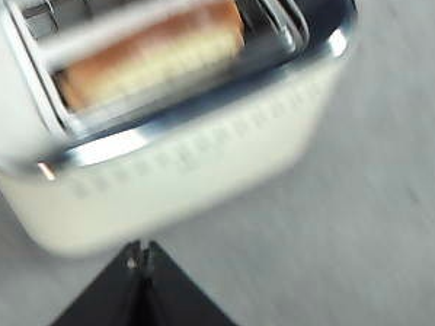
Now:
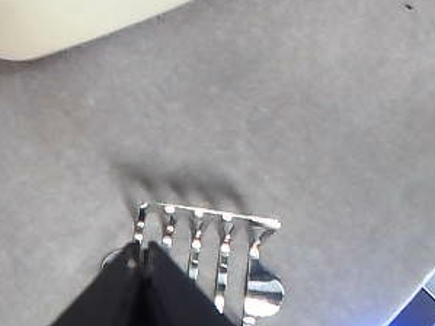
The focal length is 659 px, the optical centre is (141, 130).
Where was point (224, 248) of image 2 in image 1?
out of view
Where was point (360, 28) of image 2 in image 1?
[371, 218]
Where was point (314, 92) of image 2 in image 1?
[335, 277]
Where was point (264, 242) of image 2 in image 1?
out of view
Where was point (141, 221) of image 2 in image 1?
out of view
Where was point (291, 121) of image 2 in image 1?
[316, 305]
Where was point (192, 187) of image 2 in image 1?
out of view
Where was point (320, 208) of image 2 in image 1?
out of view
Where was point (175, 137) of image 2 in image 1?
hidden
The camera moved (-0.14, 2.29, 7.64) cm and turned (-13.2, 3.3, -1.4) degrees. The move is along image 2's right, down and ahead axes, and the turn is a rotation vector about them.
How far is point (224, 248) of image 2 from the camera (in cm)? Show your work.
Same point in image 1: out of view, so can't triangulate
Depth by eye ~ 43.2 cm
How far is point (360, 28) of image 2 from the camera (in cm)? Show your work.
Same point in image 1: (371, 218)
Lens distortion: small
Without the rotation = (371, 218) rotated by (13.2, -3.3, 1.4) degrees = (328, 70)
Disparity in y = 70 - 28 = 42 px
Pixels from centre = 70 - 130 = -60 px
Depth = (focal length * move down - pixels from centre * move ahead) / disparity = (659 * 2.29 - (-60) * 7.64) / 42 = (1509.11 - (-458.4)) / 42 = 1967.51 / 42 = 46.8 cm
